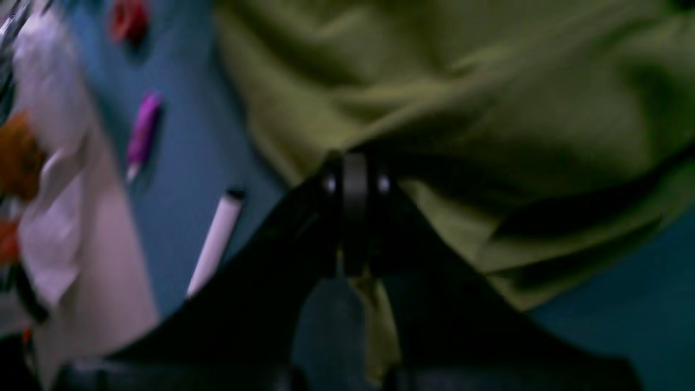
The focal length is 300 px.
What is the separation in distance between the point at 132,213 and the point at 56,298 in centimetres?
15.6

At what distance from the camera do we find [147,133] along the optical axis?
28.8cm

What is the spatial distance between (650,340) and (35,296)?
671mm

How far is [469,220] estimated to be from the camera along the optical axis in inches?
5.79

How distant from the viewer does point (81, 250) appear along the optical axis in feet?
1.202

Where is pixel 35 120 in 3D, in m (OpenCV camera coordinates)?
(-0.336, -0.082, 0.305)

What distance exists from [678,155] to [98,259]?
0.508 meters

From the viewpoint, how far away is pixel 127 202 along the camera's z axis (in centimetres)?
32.1

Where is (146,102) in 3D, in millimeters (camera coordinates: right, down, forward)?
(-205, -95, 290)

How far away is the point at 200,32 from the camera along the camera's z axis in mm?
261

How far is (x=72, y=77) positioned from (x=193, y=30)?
0.169 meters

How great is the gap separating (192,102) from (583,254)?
1.009 ft

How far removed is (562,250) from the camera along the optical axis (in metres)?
0.133

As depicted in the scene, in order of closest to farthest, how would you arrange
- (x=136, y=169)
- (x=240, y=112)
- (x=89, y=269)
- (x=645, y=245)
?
(x=645, y=245), (x=240, y=112), (x=136, y=169), (x=89, y=269)

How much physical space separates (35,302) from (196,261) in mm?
368

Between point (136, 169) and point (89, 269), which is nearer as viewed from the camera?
point (136, 169)

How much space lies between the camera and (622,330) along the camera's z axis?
0.429ft

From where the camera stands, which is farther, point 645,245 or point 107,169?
point 107,169

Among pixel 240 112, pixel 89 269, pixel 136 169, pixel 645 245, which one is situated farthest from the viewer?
pixel 89 269

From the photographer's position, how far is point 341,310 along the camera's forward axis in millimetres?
203

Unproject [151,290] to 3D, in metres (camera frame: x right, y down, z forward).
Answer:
(-0.209, 0.095, 0.303)

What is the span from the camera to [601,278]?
0.133 m

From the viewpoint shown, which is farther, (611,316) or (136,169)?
(136,169)
